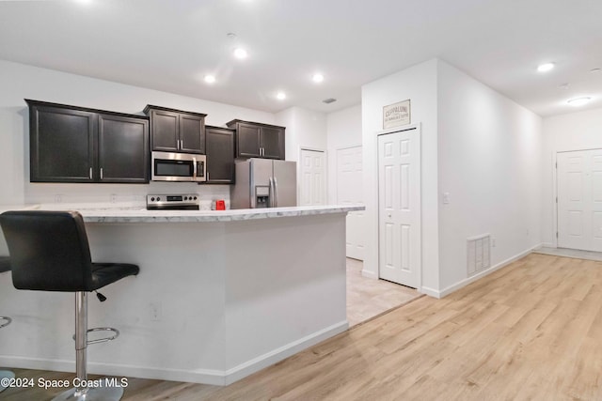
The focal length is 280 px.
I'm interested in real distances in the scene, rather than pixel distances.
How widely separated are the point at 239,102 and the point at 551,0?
161 inches

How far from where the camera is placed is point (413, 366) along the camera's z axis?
2.01 metres

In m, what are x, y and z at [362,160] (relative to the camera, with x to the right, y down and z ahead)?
(1.00, -0.66, 4.55)

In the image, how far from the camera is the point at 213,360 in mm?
1824

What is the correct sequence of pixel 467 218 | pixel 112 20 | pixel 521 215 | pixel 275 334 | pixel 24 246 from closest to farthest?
pixel 24 246 < pixel 275 334 < pixel 112 20 < pixel 467 218 < pixel 521 215

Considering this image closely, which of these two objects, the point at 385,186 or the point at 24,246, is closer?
the point at 24,246

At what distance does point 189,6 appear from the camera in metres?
2.34

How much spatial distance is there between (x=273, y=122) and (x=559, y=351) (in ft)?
16.8

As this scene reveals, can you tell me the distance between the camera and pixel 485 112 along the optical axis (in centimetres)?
414

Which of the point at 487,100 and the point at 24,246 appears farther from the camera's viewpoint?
the point at 487,100

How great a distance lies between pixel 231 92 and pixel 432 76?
285 centimetres

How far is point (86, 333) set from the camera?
1.58 metres

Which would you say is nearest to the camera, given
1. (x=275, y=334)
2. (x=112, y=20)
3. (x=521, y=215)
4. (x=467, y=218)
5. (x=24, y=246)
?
(x=24, y=246)

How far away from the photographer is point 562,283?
3.75 m

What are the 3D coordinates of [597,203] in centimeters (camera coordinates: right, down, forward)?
(561, 5, 529)

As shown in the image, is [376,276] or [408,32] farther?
[376,276]

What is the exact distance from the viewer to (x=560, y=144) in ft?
18.8

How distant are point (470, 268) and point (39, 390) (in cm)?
446

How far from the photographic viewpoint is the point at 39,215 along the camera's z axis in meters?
1.34

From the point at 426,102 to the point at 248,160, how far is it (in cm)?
269

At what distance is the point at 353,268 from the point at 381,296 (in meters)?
1.31

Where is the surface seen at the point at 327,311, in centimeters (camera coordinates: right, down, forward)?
(23, 94, 238)

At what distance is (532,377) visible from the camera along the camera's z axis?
1873 millimetres
